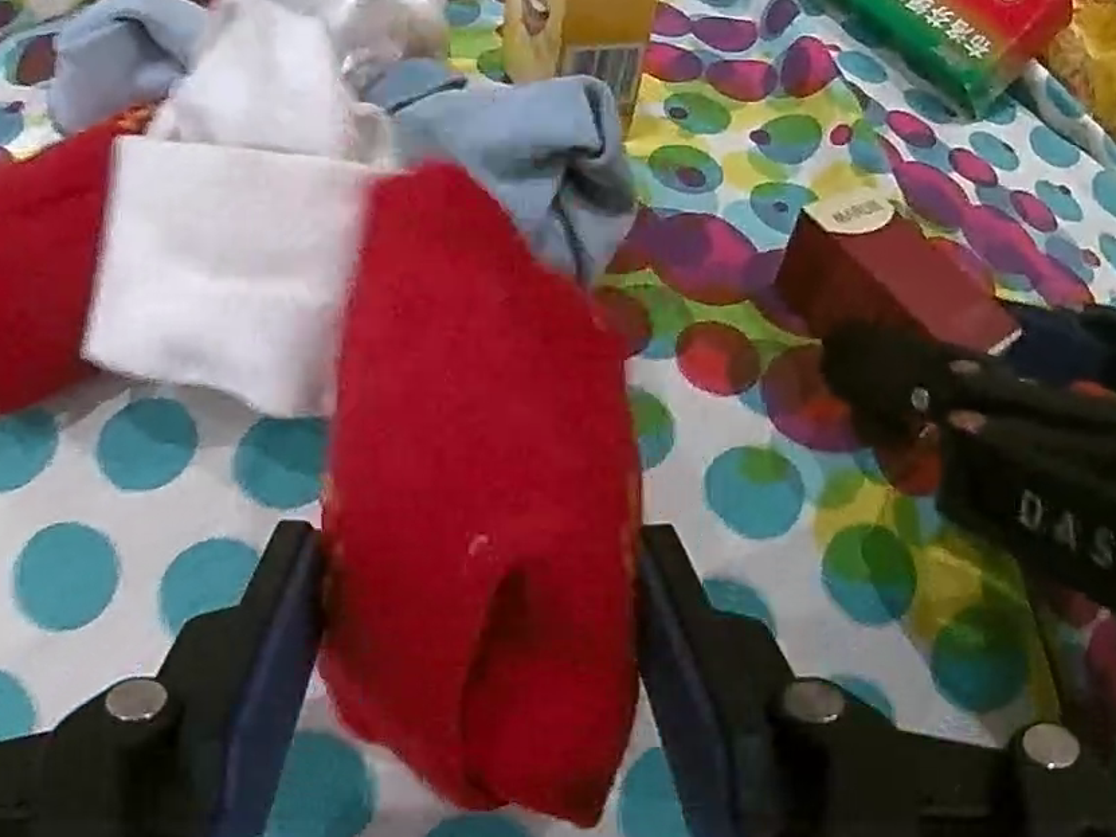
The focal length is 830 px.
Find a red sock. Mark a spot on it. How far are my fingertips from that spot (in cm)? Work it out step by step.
Where the fingertips would meet: pixel (471, 533), depth ≈ 13.1 cm
Red sock: pixel (484, 445), depth ≈ 10.0 cm
Forward = object depth − fingertip depth = 10.0 − 13.1 = -3.1 cm
Right of the fingertips ≈ 0.2 cm
Down from the fingertips ≈ -1.9 cm
Distance = √(forward² + right² + down²) = √((-3.1)² + 0.2² + (-1.9)²) = 3.6 cm
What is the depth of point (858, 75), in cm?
30.7
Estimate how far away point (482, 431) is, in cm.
10.0
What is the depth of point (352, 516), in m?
0.10
